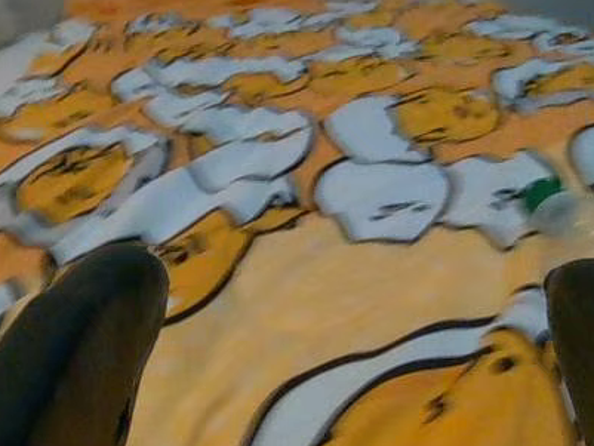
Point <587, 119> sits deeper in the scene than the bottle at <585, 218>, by 14 centimetres.
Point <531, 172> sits 44 centimetres from the camera.
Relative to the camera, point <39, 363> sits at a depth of 6 centimetres.
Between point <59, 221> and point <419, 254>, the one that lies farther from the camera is point <59, 221>.
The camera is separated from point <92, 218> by 43 centimetres.
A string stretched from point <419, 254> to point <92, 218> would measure 23 centimetres.
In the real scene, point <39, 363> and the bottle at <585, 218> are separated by 38 centimetres, point to point.
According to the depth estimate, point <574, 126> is 51 centimetres from the camera.
